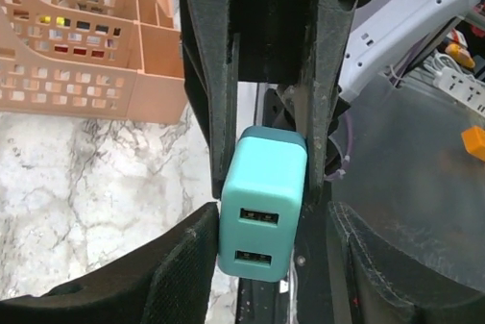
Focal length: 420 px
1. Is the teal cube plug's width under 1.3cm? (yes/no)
no
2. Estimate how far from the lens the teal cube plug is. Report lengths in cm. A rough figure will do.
Somewhere near 13cm.
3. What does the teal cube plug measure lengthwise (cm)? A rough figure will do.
I'd put the teal cube plug at 5cm.
